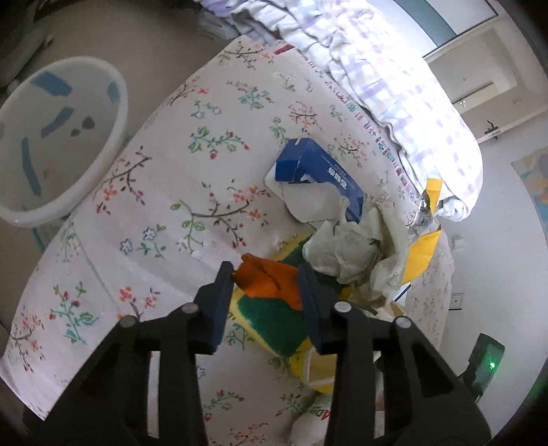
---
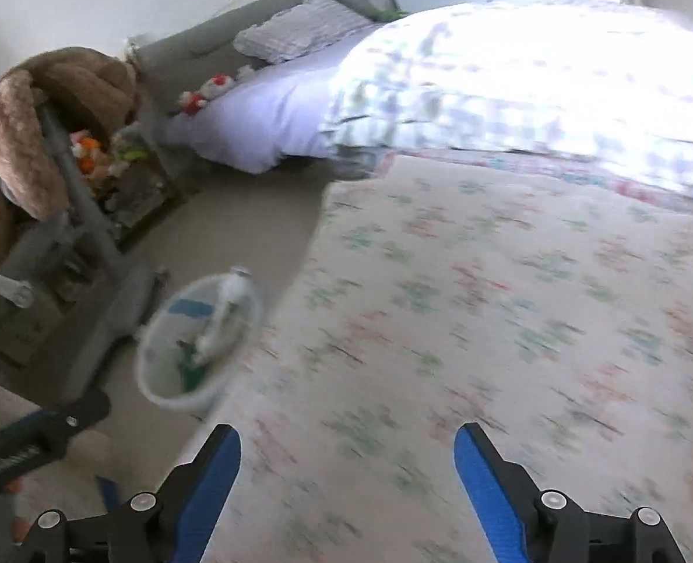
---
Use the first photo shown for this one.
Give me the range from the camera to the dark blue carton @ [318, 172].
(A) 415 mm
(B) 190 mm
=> (B) 190 mm
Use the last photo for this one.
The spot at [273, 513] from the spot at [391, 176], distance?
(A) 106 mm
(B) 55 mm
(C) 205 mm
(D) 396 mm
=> (D) 396 mm
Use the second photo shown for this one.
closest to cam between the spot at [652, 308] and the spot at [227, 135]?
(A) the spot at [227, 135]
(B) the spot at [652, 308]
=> (B) the spot at [652, 308]
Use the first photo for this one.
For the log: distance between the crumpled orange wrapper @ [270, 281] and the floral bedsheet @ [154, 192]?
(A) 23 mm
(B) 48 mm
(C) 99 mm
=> (C) 99 mm
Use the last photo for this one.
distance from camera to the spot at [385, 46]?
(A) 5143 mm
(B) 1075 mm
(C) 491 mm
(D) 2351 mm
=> (C) 491 mm
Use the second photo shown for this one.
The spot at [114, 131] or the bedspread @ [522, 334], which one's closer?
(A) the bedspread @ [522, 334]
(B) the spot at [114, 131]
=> (A) the bedspread @ [522, 334]
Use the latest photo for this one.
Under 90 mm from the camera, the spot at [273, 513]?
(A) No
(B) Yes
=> (A) No
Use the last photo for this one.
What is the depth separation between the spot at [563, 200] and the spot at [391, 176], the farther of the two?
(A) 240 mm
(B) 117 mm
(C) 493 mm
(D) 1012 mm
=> (B) 117 mm
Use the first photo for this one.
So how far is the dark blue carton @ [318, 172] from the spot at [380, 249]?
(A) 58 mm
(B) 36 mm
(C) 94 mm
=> (C) 94 mm
